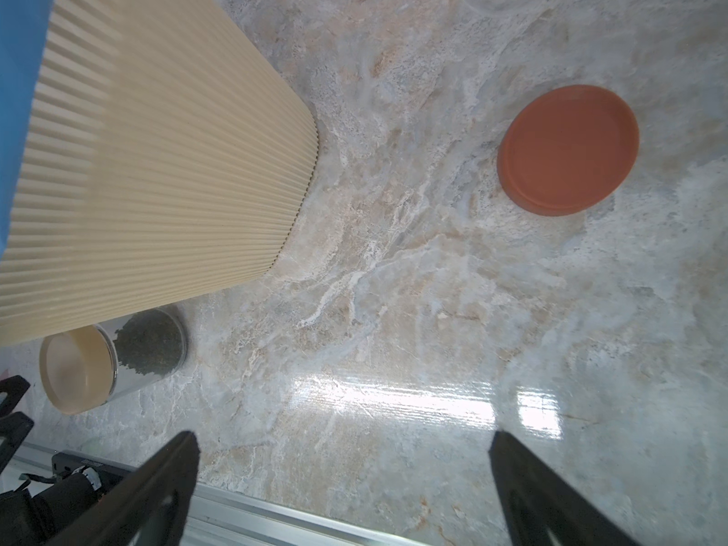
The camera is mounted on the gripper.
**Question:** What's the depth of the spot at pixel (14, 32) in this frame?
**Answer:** The camera is separated from the spot at pixel (14, 32) by 0.083 m.

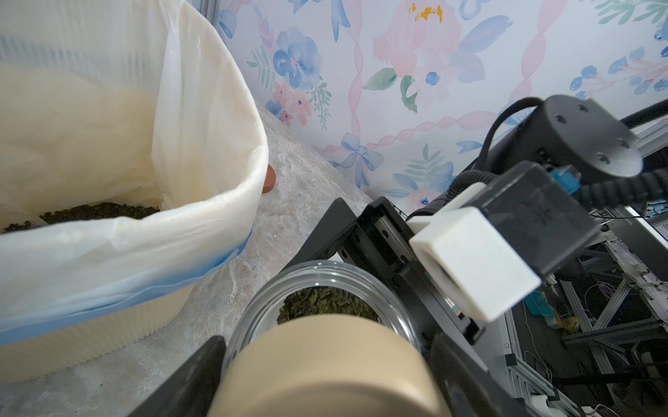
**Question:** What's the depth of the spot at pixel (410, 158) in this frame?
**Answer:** The camera is separated from the spot at pixel (410, 158) by 0.679 m.

